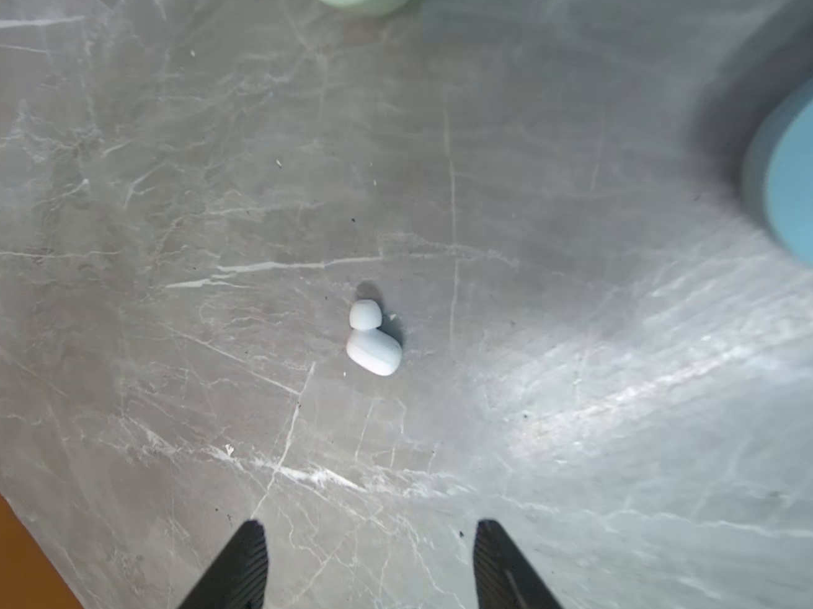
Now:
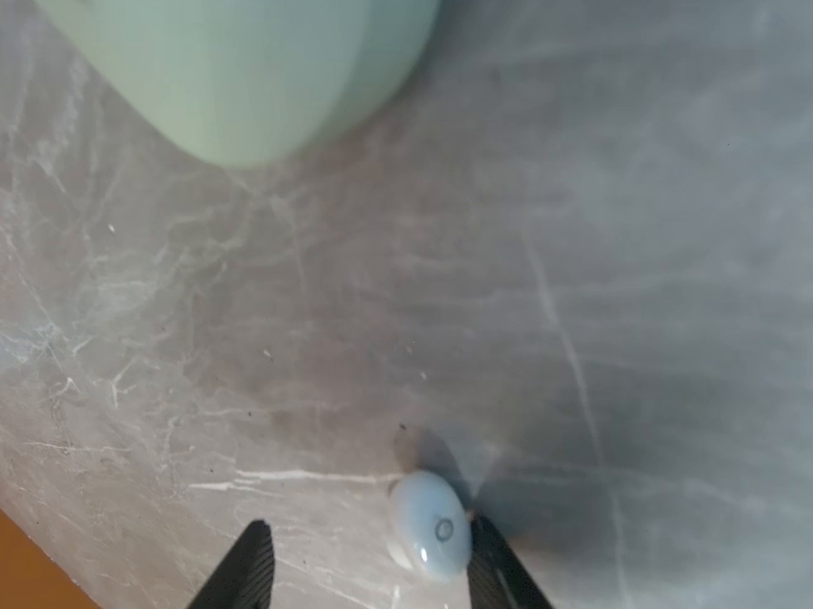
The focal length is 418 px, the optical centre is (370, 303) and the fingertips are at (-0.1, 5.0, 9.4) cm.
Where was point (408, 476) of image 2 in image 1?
[346, 260]
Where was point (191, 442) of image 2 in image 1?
[186, 241]
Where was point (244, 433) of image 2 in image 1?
[236, 230]
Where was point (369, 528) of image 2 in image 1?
[309, 309]
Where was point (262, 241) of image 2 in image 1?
[303, 81]
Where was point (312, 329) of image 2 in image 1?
[316, 145]
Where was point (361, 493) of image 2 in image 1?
[311, 278]
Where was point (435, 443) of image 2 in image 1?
[369, 233]
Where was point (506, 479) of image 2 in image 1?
[404, 256]
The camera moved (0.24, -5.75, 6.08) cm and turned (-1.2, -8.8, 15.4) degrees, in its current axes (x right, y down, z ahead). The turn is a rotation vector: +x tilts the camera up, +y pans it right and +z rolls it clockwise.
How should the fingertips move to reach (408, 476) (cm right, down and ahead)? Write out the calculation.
Match in image 1: (346, 260)
Lens distortion: small
Corrected for the turn = (346, 260) rotated by (1.2, 8.8, -15.4) degrees = (398, 251)
Disparity in y = 251 - 476 = -225 px
Pixels from centre = 251 - 303 = -52 px
Depth = (focal length · move down - pixels from centre · move ahead) / disparity = (418 · (-5.75) - (-52) · 6.08) / (-225) = (-2403.5 - (-316.16)) / (-225) = -2087.34 / (-225) = 9.3 cm
Right of the camera ≈ 0.9 cm
Down from the camera ≈ 3.6 cm
Offset = (right, down, depth) - fingertips = (0.9, 3.6, 9.3) - (-0.1, 5.0, 9.4) = (1.0, -1.4, -0.1) cm
If I closed now, would that point be between the fingertips? maybe
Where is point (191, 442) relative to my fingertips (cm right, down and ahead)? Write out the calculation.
Match in image 1: (186, 241)
Lens distortion: small, but non-square pixels can throw off triangulation
Estimated depth ≈ 14.7 cm
Right of the camera ≈ -6.3 cm
Down from the camera ≈ 4.6 cm
Offset = (right, down, depth) - fingertips = (-6.3, 4.6, 14.7) - (-0.1, 5.0, 9.4) = (-6.2, -0.4, 5.3) cm
If I closed now, would that point be between the fingertips? no
